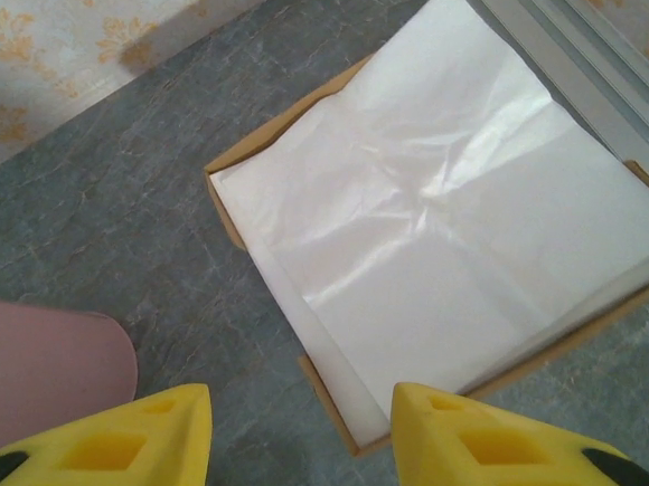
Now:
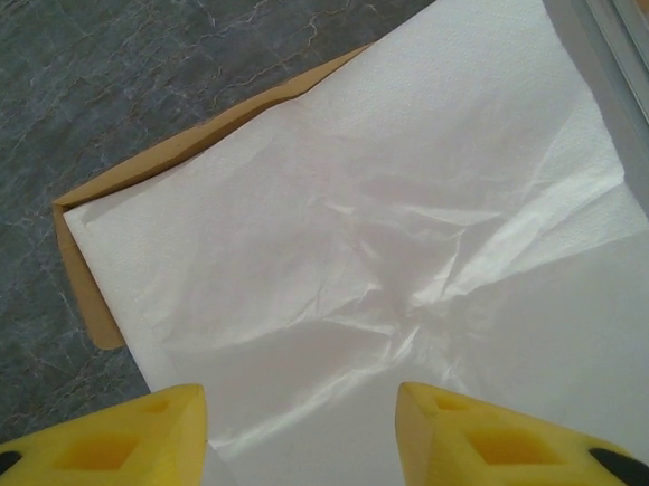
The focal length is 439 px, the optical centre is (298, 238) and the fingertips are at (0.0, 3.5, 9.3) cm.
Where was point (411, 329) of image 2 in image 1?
[423, 210]
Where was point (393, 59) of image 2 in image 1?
[389, 59]
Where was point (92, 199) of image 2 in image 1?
[223, 168]
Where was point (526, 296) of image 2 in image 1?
[500, 182]
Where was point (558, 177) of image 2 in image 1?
[504, 103]
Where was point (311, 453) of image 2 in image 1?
[368, 297]
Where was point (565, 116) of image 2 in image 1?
[500, 67]
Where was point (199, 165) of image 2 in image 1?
[283, 140]
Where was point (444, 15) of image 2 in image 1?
[414, 27]
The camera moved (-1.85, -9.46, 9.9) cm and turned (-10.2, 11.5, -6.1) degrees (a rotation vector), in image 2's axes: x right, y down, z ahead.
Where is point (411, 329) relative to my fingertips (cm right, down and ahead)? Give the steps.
Same point in image 1: (423, 210)
Lens distortion: small
Without the rotation = (423, 210) rotated by (10.2, -11.5, 6.1) degrees = (340, 141)
Disparity in y = 141 - 329 = -188 px
Pixels from centre = 141 - 238 = -97 px
Depth = (focal length * move down - pixels from centre * move ahead) / disparity = (439 * (-9.46) - (-97) * 9.9) / (-188) = (-4152.94 - (-960.3)) / (-188) = -3192.64 / (-188) = 17.0 cm
Right of the camera = (x - centre x) * depth / focal length = (411 - 298) * 17.0 / 439 = 4.4 cm
Down from the camera = (y - centre y) * depth / focal length = (329 - 238) * 17.0 / 439 = 3.5 cm
Offset = (right, down, depth) - fingertips = (4.4, 3.5, 17.0) - (0.0, 3.5, 9.3) = (4.4, 0.0, 7.7) cm
If I closed now, would that point be between the fingertips? no
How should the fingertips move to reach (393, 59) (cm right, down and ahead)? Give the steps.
Same point in image 1: (389, 59)
Lens distortion: small
Without the rotation = (389, 59) rotated by (10.2, -11.5, 6.1) degrees = (328, -27)
Disparity in y = -27 - 59 = -86 px
Pixels from centre = -27 - 238 = -265 px
Depth = (focal length * move down - pixels from centre * move ahead) / disparity = (439 * (-9.46) - (-265) * 9.9) / (-86) = (-4152.94 - (-2623.5)) / (-86) = -1529.44 / (-86) = 17.8 cm
Right of the camera = (x - centre x) * depth / focal length = (393 - 298) * 17.8 / 439 = 3.9 cm
Down from the camera = (y - centre y) * depth / focal length = (59 - 238) * 17.8 / 439 = -7.3 cm
Offset = (right, down, depth) - fingertips = (3.9, -7.3, 17.8) - (0.0, 3.5, 9.3) = (3.9, -10.8, 8.5) cm
If I closed now, would that point be between the fingertips? no
